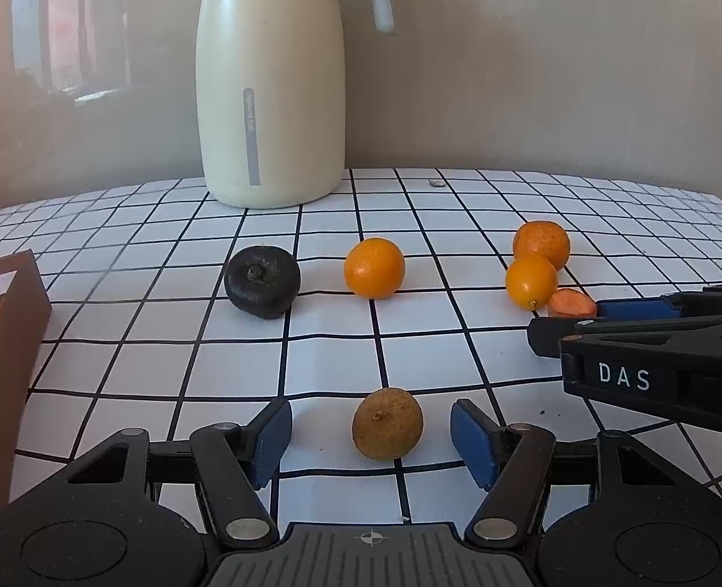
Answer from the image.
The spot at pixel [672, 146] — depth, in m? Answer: 0.456 meters
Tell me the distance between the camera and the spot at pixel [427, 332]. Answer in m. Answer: 0.219 meters
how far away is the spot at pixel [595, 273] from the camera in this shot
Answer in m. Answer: 0.272 meters
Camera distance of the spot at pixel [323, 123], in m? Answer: 0.330 meters
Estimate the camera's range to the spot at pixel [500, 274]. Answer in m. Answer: 0.268 meters
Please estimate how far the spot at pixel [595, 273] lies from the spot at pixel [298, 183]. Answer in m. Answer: 0.244 meters
